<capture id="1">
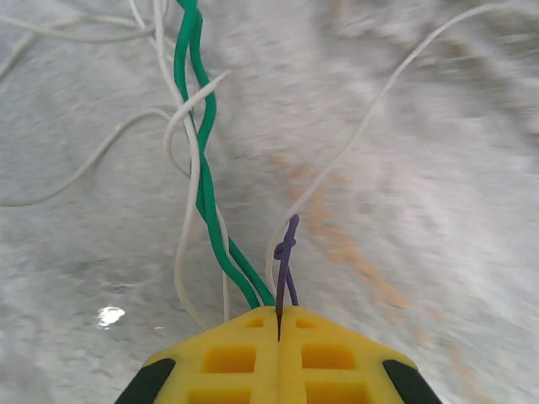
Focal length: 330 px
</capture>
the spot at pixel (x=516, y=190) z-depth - 11.8cm
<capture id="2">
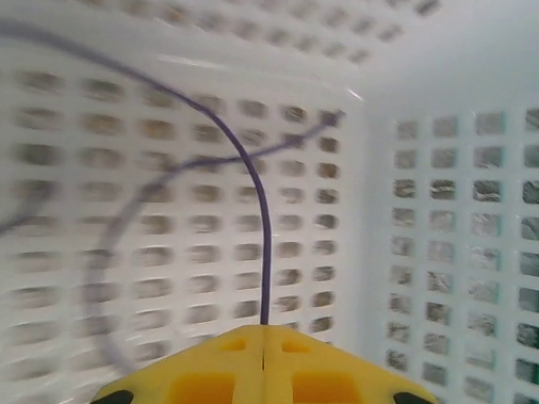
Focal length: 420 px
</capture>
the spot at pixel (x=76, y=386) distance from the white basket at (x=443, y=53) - 14.1cm
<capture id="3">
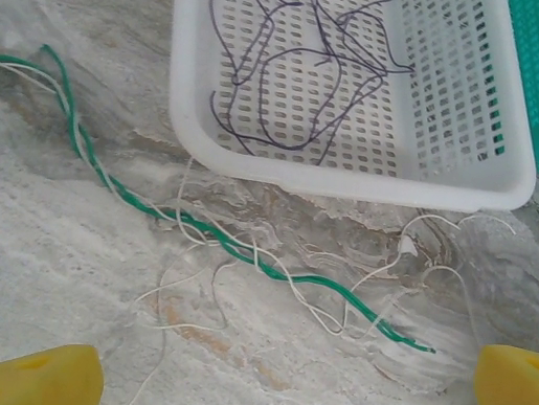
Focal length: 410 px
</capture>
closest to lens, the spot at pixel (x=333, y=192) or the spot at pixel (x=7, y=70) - the spot at pixel (x=333, y=192)
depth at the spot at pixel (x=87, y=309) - 26.7cm
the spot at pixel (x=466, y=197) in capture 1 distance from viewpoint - 11.6cm
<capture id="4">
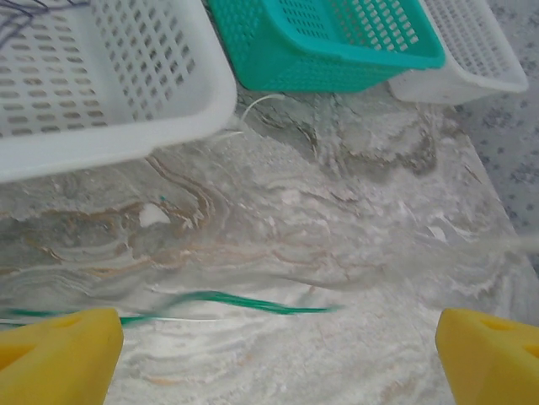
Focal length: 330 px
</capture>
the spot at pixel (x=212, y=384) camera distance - 22.6cm
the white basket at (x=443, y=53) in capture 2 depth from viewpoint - 12.3cm
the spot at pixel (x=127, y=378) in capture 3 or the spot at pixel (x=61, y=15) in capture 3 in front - the spot at pixel (x=127, y=378) in capture 3
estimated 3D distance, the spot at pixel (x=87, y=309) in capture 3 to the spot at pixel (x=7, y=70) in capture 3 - 17.5cm
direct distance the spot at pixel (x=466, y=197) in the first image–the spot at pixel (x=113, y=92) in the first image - 12.4cm
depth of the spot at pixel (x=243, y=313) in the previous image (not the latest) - 30.1cm
